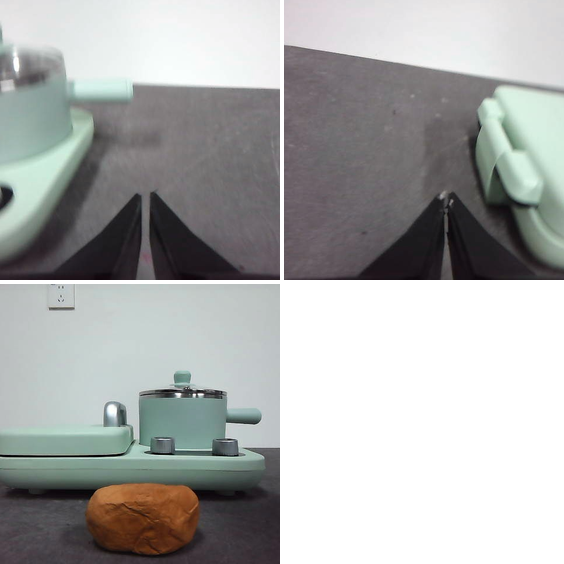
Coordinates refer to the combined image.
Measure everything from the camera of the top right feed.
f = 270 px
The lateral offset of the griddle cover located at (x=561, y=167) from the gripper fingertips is 100 mm to the right.
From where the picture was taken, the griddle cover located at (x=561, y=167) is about 240 mm away.
